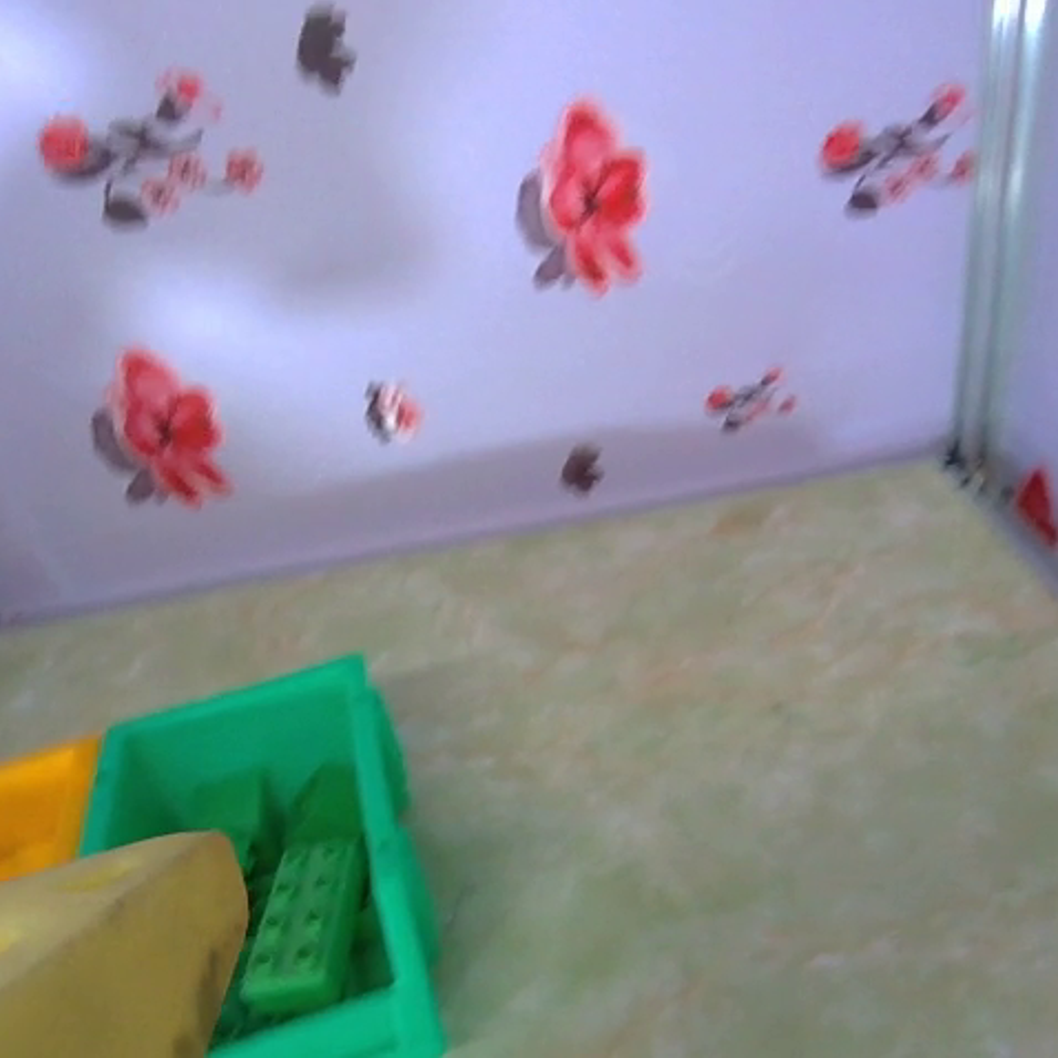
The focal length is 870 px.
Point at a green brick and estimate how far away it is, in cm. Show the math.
Location: (299, 957)
Opposite edges: (263, 919), (351, 936)
Span in pixels = √((351 − 263)² + (936 − 919)²) = 90 px
Real span ≈ 3.7 cm
Distance = focal length × real span ÷ span in pixels = 870 × 3.7 ÷ 90 = 35.8 cm
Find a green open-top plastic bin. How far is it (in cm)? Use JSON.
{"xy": [284, 727], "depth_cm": 41.4}
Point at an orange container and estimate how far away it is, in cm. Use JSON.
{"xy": [9, 815], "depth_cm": 39.0}
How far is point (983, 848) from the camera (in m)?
0.386
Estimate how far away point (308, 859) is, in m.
0.367
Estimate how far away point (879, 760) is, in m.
0.434
